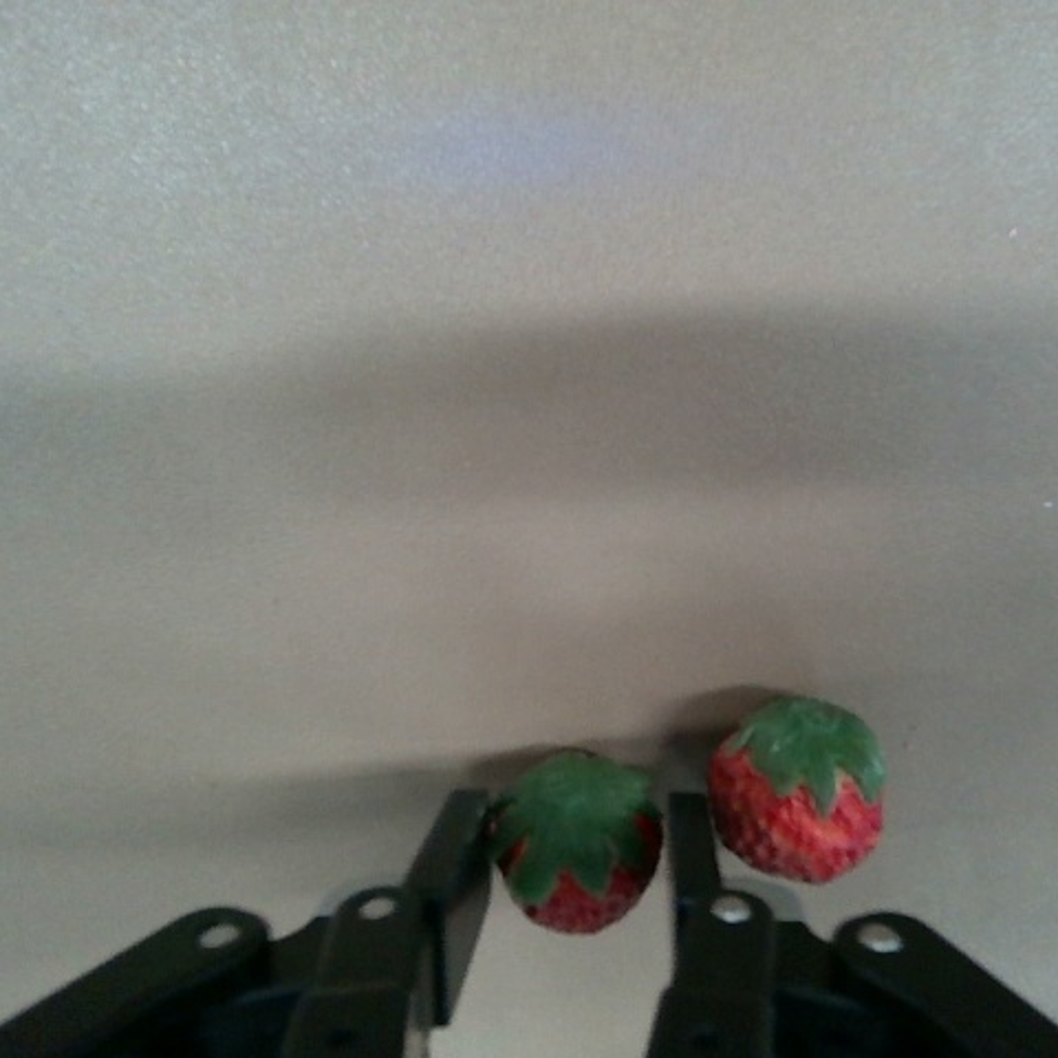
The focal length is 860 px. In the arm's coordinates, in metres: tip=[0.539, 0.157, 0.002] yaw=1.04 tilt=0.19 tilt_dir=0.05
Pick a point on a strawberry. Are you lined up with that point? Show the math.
Strawberry: at (576, 836)
Going straight down, the gripper lands at: (584, 842)
Offset right in the picture ≈ -0.002 m
Offset up in the picture ≈ 0.014 m
Picture right, in the arm's axes = (cos(yaw), sin(yaw)) = (cos(1.04), sin(1.04)) = (0.506, 0.862)
Picture up, in the arm's axes = (-sin(yaw), cos(yaw)) = (-0.862, 0.506)
Move = offset right × picture right + offset up × picture up = -0.002 × (0.506, 0.862) + 0.014 × (-0.862, 0.506) = (-0.013, 0.005) m
Goal = tip + move = (0.539, 0.157) + (-0.013, 0.005) = (0.526, 0.162) m
Length of the move = √((-0.013)² + 0.005²) = 0.014 m
Lined up (within 0.02 m)? 0.014 < 0.02, so yes
